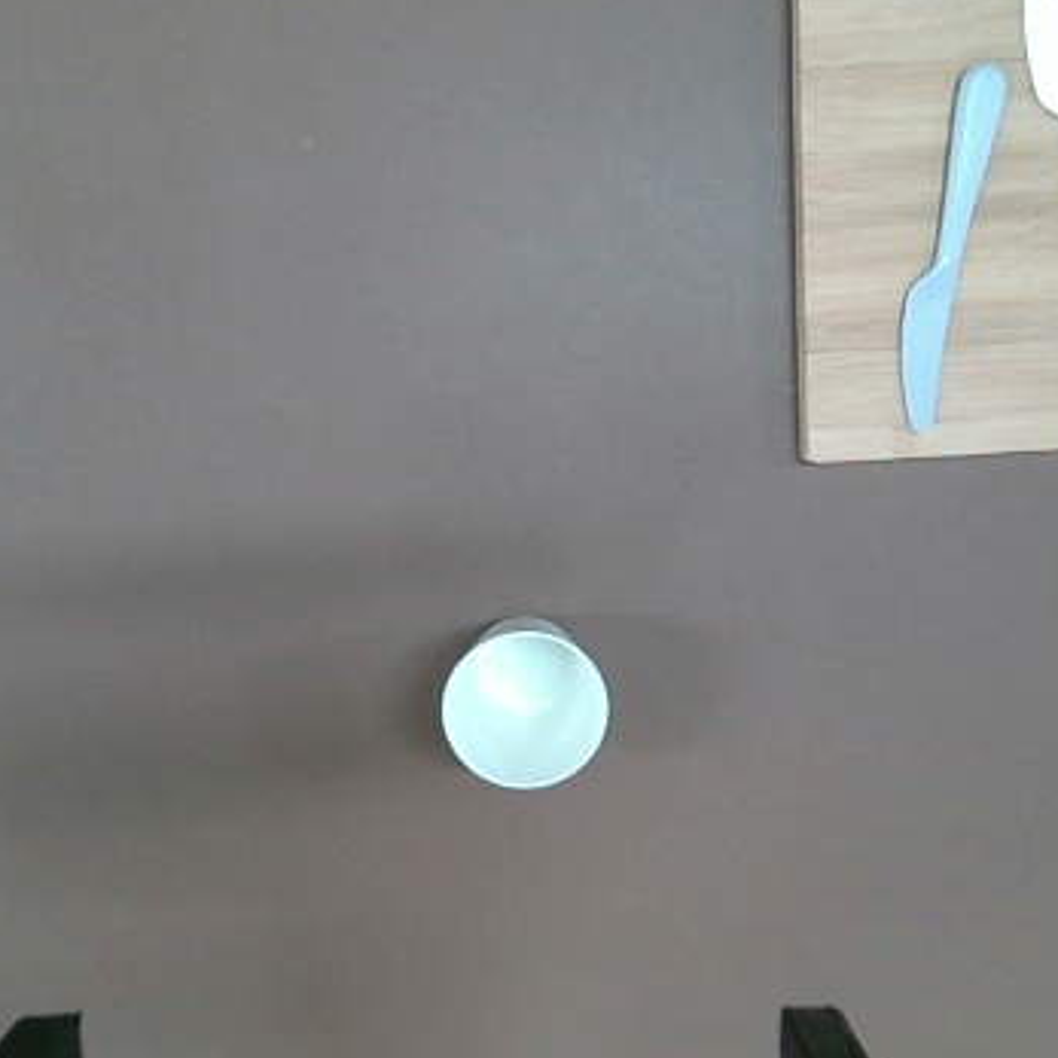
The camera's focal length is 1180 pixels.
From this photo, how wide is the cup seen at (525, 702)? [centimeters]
8 cm.
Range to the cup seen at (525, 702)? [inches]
23 in.
